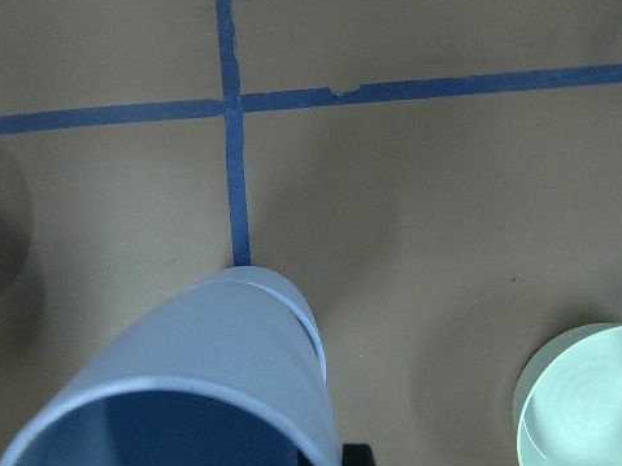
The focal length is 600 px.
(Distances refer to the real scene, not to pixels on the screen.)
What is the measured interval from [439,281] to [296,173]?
0.102 meters

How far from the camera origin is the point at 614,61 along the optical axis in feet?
1.091

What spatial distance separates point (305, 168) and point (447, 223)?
3.36 inches

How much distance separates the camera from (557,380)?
1.149 feet

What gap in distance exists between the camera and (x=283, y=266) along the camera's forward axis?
347mm

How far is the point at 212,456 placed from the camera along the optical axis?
204 millimetres

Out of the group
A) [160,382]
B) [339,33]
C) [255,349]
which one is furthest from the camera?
[339,33]

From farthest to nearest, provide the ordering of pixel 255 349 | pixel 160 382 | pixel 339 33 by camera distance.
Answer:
pixel 339 33, pixel 255 349, pixel 160 382

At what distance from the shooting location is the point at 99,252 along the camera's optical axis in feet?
1.137

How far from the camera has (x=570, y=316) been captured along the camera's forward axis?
0.348 meters

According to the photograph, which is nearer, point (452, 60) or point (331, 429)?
point (331, 429)

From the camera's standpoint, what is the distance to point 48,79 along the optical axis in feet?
1.106

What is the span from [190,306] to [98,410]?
40mm

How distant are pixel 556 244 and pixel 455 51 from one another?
121mm

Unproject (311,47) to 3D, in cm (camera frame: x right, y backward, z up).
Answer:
(0.0, -33.4, 10.1)

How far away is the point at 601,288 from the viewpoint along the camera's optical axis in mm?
346

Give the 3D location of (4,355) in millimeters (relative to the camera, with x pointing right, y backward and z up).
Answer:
(-184, -354, -73)

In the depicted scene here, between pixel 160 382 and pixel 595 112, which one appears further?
pixel 595 112

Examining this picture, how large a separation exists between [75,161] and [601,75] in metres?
0.293

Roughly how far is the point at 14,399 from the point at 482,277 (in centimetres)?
28.8

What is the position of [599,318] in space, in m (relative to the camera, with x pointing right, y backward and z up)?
(0.164, -0.348, -0.049)

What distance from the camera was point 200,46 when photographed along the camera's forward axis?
13.17 inches

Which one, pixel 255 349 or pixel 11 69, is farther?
pixel 11 69
